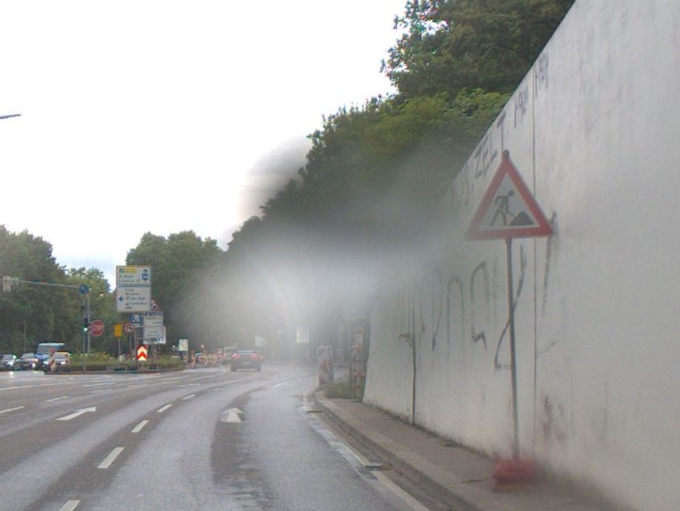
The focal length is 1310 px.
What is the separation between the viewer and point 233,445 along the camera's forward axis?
18490 millimetres

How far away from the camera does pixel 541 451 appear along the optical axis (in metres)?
12.9

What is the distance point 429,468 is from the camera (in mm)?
13962

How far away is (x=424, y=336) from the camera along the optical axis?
2032cm

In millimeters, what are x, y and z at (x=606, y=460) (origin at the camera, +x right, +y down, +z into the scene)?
(2158, 1596, 10824)

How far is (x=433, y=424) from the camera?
63.8 ft

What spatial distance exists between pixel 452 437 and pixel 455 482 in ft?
16.9

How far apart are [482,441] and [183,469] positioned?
3.60 metres

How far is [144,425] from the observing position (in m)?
22.5

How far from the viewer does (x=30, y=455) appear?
16573 millimetres

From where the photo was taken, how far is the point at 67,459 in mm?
16005

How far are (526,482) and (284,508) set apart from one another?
220 centimetres

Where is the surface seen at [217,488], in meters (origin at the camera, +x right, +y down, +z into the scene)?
(-1.24, 2.24, 13.11)

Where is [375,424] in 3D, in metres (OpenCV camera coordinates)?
(0.58, 2.59, 21.15)

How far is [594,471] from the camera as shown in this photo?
11215 mm

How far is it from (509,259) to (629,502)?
4737mm

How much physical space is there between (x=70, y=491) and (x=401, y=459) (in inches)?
182
